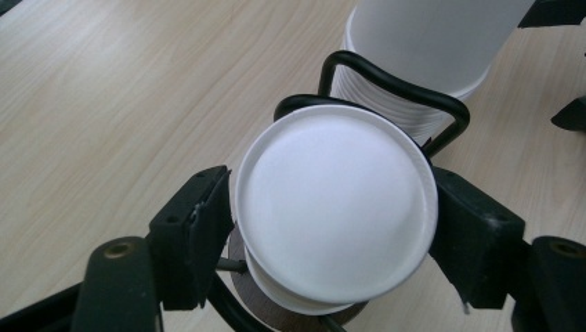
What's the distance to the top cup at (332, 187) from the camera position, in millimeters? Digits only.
75

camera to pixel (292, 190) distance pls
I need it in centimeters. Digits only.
7.6

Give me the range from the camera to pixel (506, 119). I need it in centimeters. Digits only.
26.3

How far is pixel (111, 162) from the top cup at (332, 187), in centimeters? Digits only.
23.1

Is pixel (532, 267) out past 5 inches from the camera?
Nope

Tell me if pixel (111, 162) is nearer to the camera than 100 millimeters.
Nope

